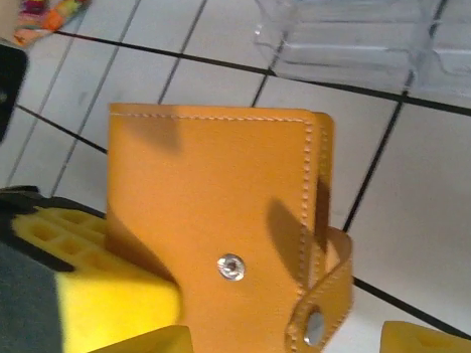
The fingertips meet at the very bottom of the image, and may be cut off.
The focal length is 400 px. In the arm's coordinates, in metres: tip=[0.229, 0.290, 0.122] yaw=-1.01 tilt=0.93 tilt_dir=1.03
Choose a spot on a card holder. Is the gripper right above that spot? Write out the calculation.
Card holder: pixel (218, 189)
Where the gripper would land: (299, 344)
Offset right in the image ≈ -0.026 m
Offset up in the image ≈ 0.046 m
Image right, in the arm's axes = (cos(yaw), sin(yaw)) = (cos(-1.01), sin(-1.01)) = (0.532, -0.847)
Image up, in the arm's axes = (-sin(yaw), cos(yaw)) = (0.847, 0.532)
Move = offset right × image right + offset up × image up = -0.026 × (0.532, -0.847) + 0.046 × (0.847, 0.532) = (0.025, 0.046) m
Goal = tip + move = (0.229, 0.290) + (0.025, 0.046) = (0.254, 0.336) m
Length of the move = √(0.025² + 0.046²) = 0.052 m
Lined up (within 0.02 m)? 0.052 ≥ 0.02, so no
